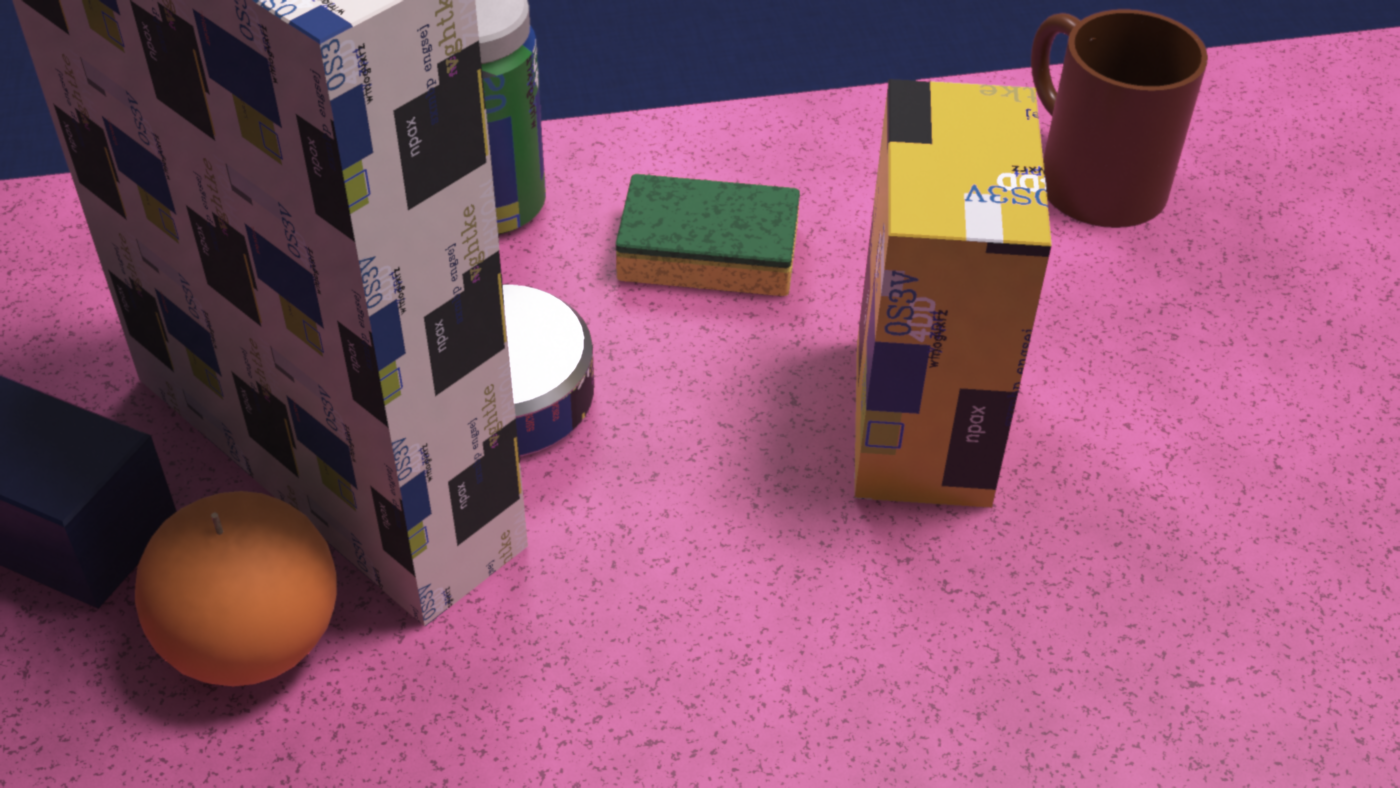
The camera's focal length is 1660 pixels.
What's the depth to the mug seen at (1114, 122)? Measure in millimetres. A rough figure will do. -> Approximately 818 millimetres
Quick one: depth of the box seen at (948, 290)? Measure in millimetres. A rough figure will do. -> Approximately 641 millimetres
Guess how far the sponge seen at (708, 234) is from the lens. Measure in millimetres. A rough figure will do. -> Approximately 817 millimetres
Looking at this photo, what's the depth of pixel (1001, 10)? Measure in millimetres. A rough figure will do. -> Approximately 2260 millimetres
